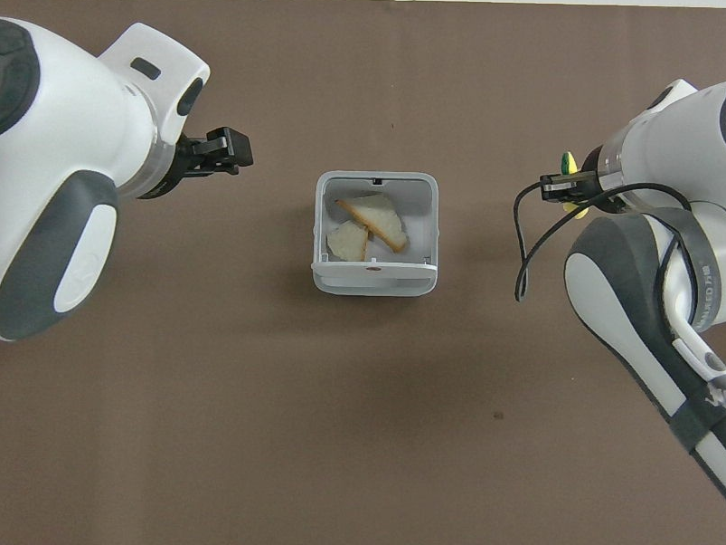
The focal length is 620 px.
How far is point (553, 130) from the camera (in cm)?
90.0
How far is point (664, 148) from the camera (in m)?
0.478
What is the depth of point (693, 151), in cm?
44.8
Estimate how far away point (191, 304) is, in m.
0.863
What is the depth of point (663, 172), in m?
0.488
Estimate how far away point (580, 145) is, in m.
0.899
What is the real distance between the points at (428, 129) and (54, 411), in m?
0.641
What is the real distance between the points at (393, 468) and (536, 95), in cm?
57.0
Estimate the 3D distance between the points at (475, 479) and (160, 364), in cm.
45.8
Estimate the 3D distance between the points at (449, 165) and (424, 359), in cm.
27.9
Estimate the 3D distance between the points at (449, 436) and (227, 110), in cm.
55.9
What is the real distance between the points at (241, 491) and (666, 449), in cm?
57.8
